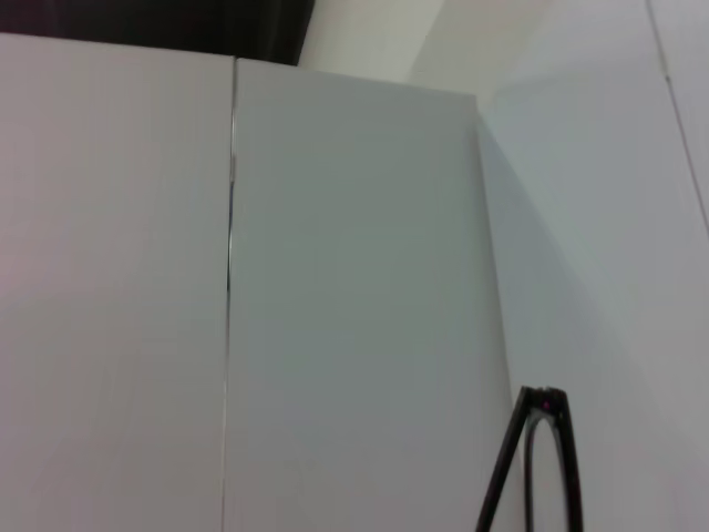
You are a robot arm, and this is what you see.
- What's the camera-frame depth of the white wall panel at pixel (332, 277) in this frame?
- In this image, the depth of the white wall panel at pixel (332, 277) is roughly 86.2cm.
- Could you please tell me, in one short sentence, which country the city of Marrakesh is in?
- Marrakesh is in Morocco.
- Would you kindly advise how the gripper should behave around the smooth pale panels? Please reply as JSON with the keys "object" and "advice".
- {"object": "smooth pale panels", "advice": "Move slowly near them and avoid scraping the surface with the gripper tip."}
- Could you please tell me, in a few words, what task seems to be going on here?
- Unclear; no object is being handled
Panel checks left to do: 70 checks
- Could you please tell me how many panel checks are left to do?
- 70 checks
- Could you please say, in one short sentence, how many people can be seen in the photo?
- There are no people in view.
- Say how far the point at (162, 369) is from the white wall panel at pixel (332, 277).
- Between the point at (162, 369) and the white wall panel at pixel (332, 277), the distance is 23.6cm.
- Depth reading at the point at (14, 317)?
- Seen from the camera, the point at (14, 317) lies at a depth of 73.7cm.
